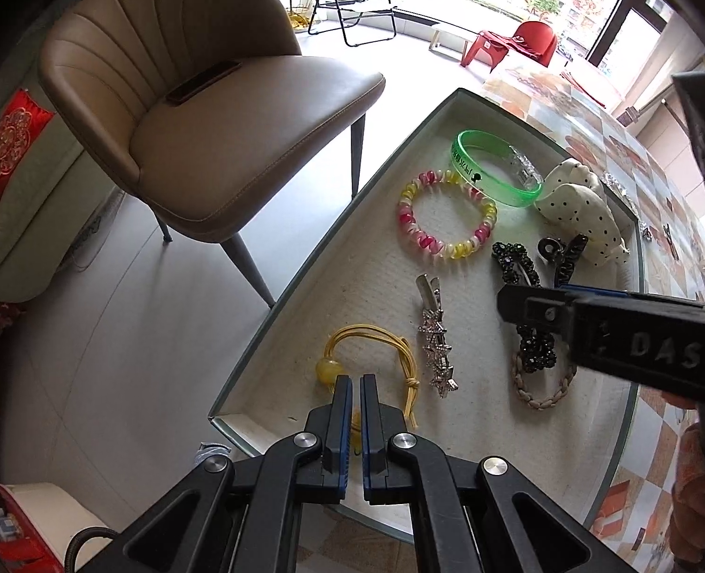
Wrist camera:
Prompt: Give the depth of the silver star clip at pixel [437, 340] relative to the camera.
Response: 5.3 inches

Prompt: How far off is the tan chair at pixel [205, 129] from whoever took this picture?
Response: 14.8 inches

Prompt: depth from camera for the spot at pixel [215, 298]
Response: 29.0 inches

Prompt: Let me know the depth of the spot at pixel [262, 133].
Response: 14.7 inches

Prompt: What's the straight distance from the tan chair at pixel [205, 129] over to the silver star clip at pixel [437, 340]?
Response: 18.4 inches

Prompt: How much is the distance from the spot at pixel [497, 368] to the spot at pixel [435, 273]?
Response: 2.5 inches

